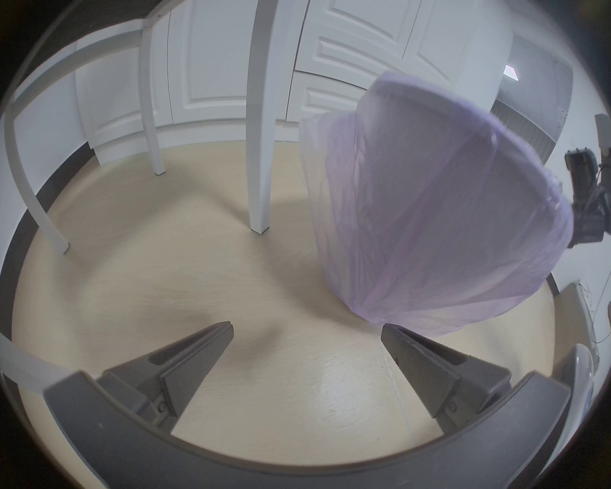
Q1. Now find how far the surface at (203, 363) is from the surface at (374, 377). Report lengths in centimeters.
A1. 21.8 cm

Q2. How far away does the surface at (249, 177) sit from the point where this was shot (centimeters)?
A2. 20.6 cm

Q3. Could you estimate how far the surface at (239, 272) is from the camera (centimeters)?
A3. 23.1 cm

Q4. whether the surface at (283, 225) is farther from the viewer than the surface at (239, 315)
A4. yes

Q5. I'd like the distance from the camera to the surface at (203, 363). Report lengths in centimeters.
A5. 6.1 cm

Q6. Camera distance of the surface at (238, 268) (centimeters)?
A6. 23.5 cm

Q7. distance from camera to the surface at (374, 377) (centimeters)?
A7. 17.5 cm

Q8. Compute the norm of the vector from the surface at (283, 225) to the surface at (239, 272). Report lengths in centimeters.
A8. 11.9 cm

